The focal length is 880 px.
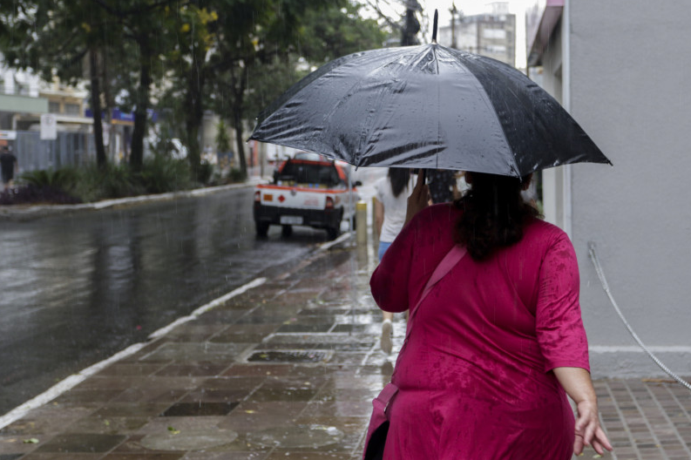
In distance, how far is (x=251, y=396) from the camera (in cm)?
637

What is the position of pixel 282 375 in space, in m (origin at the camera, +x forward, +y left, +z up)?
(7.02, 0.50, -1.15)

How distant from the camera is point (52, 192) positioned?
2552cm

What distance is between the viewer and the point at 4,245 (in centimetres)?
1693

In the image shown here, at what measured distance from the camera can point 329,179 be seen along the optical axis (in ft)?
66.2

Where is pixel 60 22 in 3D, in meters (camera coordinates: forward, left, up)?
(26.47, 8.53, 6.22)

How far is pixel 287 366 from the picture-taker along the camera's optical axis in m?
7.32

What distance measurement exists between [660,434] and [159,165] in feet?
94.7

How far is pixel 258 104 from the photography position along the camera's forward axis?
44334mm

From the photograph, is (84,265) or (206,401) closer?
(206,401)

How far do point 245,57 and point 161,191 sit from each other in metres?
6.53

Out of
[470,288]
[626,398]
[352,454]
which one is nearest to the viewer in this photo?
[470,288]

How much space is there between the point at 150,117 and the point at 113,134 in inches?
294

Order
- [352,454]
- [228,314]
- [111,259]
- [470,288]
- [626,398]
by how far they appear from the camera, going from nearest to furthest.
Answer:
[470,288], [352,454], [626,398], [228,314], [111,259]

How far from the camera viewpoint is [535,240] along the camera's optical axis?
8.04 ft

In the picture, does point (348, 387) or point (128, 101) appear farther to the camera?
point (128, 101)

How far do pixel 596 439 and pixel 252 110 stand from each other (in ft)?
141

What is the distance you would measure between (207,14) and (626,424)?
65.8ft

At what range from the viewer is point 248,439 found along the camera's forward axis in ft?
17.7

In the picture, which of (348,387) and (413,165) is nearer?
(413,165)

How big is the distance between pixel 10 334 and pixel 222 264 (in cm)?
602

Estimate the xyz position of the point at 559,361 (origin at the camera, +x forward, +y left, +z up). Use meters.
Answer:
(2.33, -0.56, -0.34)

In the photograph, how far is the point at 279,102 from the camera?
3.16m
